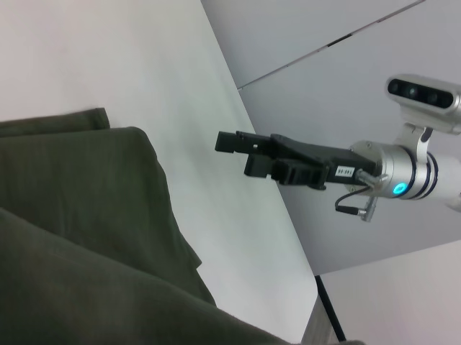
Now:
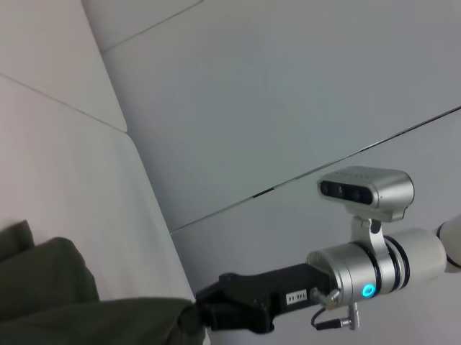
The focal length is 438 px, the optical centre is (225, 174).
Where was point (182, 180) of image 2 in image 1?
[248, 30]
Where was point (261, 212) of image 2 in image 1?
[335, 63]
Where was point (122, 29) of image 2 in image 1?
out of view
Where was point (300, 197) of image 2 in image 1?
[381, 43]
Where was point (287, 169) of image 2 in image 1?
[368, 10]
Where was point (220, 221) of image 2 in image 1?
[290, 74]
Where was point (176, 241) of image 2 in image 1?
[244, 97]
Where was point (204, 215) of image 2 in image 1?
[272, 69]
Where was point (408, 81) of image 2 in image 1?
out of view
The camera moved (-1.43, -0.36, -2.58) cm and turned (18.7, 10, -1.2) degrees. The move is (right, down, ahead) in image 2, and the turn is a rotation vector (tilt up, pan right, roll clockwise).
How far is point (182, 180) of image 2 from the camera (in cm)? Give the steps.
In image 1: (248, 30)
Lens distortion: small
Without the rotation = (248, 30) rotated by (-18.7, -10, 1.2) degrees = (173, 177)
Shift in x = 173 - 182 = -9 px, too small to triangulate
Depth: about 78.5 cm
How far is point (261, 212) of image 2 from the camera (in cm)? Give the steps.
In image 1: (335, 63)
Lens distortion: small
Without the rotation = (335, 63) rotated by (-18.7, -10, 1.2) degrees = (255, 211)
Shift in x = 255 - 261 = -6 px, too small to triangulate
Depth: about 75.9 cm
